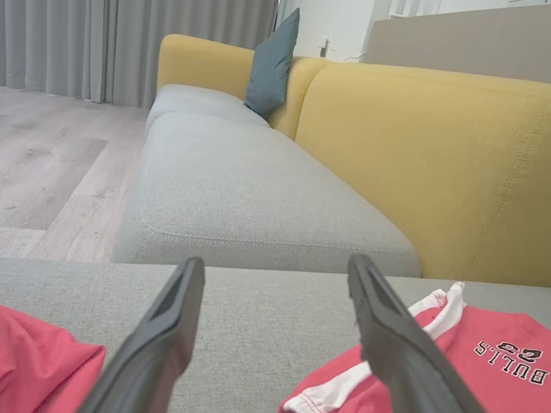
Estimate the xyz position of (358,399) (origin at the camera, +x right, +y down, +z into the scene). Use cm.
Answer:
(5.0, 11.6, 21.2)

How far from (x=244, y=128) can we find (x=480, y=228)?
925mm

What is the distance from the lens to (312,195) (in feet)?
2.514

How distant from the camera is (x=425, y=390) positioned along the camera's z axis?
63 mm

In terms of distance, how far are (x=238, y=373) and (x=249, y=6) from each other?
3.659 m

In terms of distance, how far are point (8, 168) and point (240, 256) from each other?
1413 millimetres

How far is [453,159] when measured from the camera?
28.58 inches

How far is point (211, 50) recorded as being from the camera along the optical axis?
8.627ft

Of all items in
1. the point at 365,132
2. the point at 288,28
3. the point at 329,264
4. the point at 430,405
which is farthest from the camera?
the point at 288,28

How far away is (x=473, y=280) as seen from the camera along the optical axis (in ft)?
2.240

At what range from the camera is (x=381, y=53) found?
167.5 cm

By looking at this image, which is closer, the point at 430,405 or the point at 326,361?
the point at 430,405

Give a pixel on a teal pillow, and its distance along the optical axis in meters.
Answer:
(274, 65), 1.807 meters

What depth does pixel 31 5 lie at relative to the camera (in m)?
2.966

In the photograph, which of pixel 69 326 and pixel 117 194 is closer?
pixel 69 326

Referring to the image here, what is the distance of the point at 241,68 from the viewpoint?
265.7cm

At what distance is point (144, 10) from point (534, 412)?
3693 mm

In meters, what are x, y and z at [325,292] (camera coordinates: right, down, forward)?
(0.057, 0.099, 0.416)
